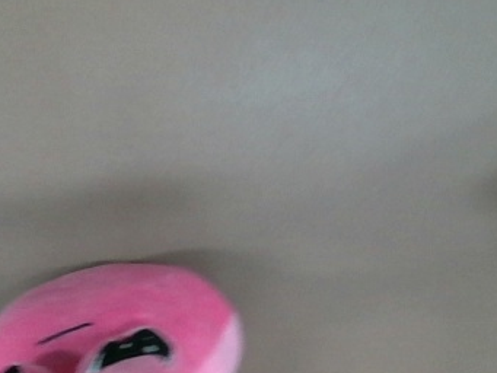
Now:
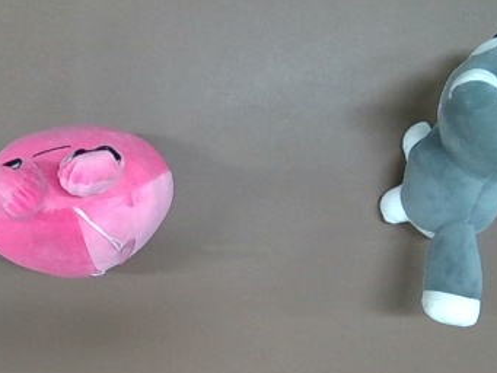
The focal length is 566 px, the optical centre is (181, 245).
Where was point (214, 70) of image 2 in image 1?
[277, 152]
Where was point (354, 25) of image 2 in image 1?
[472, 62]
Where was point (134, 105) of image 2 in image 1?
[171, 213]
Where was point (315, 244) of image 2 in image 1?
[443, 368]
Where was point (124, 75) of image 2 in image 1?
[152, 174]
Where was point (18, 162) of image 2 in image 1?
out of view
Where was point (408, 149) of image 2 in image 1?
out of view
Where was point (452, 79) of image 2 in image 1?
out of view
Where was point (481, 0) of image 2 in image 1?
out of view
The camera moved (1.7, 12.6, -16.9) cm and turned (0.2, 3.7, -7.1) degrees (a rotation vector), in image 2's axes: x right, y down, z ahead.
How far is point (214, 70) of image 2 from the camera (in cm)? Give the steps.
Match in image 1: (277, 152)
Lens distortion: small
With the camera's turn undone = (277, 152) rotated by (-0.2, -3.7, 7.1) degrees = (250, 165)
Disparity in y = 165 - 70 = 95 px
Pixels from centre = 165 - 245 = -80 px
Depth = (focal length * move down - pixels from centre * move ahead) / disparity = (566 * 12.6 - (-80) * (-16.9)) / 95 = (7131.6 - 1352) / 95 = 5779.6 / 95 = 60.8 cm
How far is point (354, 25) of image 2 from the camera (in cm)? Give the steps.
Match in image 1: (472, 62)
Lens distortion: small
With the camera's turn undone = (472, 62) rotated by (-0.2, -3.7, 7.1) degrees = (446, 104)
Disparity in x = 446 - 354 = 92 px
Pixels from centre = 446 - 181 = 265 px
Depth = (focal length * move right - pixels from centre * move ahead) / disparity = (566 * 1.7 - 265 * (-16.9)) / 92 = (962.2 - (-4478.5)) / 92 = 5440.7 / 92 = 59.1 cm
